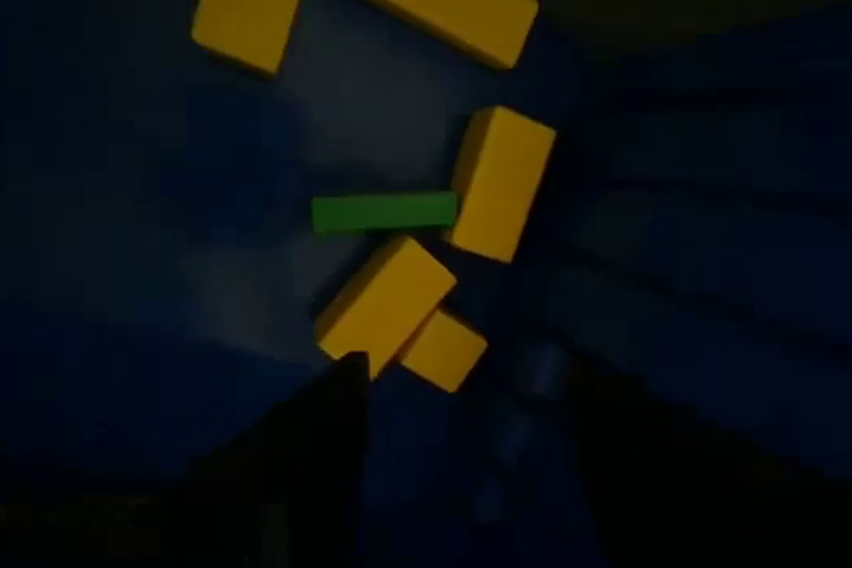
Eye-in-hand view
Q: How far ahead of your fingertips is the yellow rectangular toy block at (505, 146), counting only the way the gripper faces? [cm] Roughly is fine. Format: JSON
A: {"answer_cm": 12}
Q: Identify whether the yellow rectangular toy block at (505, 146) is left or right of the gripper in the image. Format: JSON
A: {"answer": "right"}
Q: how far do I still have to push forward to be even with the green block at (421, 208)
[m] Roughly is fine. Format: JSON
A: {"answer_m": 0.11}
